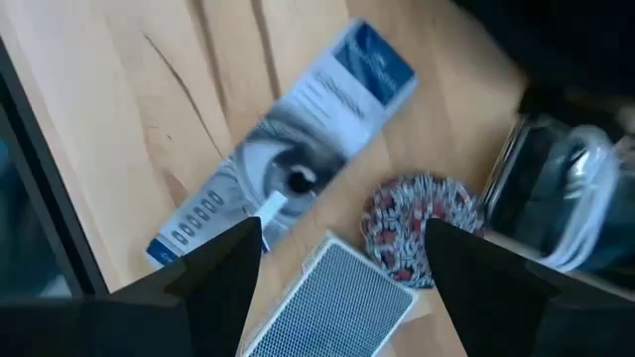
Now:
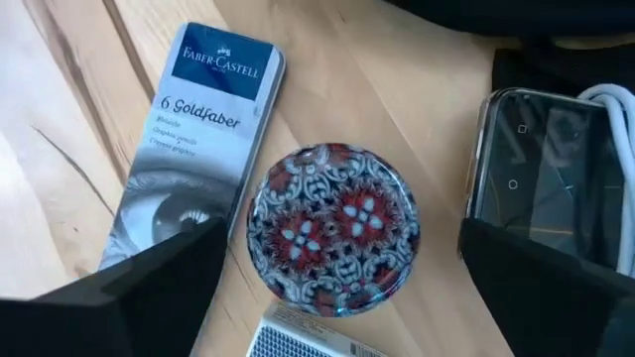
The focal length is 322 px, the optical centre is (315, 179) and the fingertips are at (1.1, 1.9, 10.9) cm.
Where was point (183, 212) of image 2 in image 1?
[295, 164]
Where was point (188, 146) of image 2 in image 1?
[322, 117]
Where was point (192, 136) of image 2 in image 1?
[329, 111]
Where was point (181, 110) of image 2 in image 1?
[328, 87]
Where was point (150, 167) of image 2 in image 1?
[287, 119]
